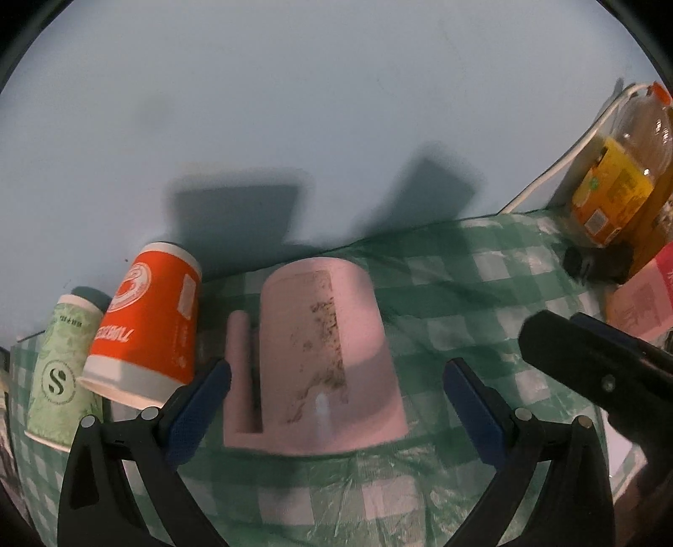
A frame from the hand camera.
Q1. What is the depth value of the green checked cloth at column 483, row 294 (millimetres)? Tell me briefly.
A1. It's roughly 184mm from the lens.

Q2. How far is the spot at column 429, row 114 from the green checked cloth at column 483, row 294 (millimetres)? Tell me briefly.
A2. Around 142mm, point to point.

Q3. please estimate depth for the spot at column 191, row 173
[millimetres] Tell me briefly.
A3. Roughly 112mm.

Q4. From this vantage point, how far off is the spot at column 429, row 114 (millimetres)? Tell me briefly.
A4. Depth: 113mm.

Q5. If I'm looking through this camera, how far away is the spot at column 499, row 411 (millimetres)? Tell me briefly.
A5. I'd estimate 62mm.

